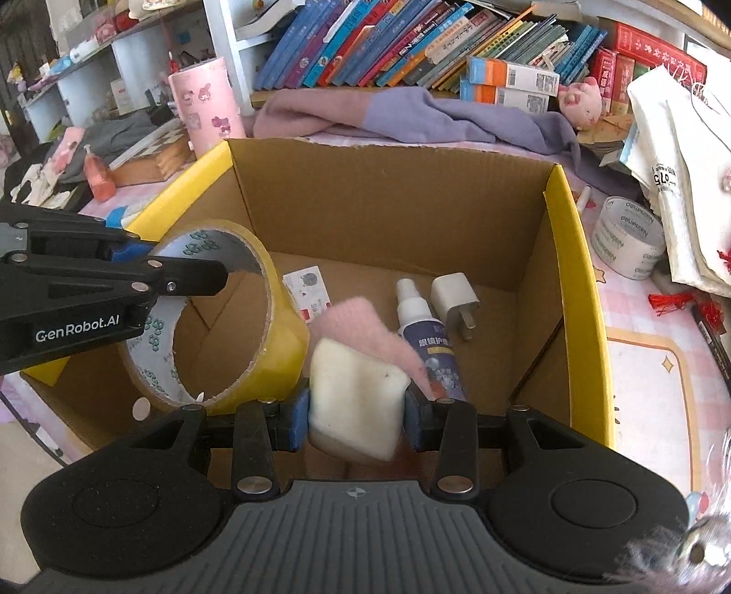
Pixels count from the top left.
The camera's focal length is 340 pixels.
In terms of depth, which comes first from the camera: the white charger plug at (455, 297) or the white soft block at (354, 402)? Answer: The white soft block.
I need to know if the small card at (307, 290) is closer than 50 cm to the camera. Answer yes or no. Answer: Yes.
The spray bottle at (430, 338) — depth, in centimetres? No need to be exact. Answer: 19 cm.
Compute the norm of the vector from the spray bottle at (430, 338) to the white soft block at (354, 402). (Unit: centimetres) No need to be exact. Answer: 9 cm.
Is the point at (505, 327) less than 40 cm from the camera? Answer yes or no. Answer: Yes.
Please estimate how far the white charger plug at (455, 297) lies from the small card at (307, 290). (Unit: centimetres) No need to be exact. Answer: 10 cm.
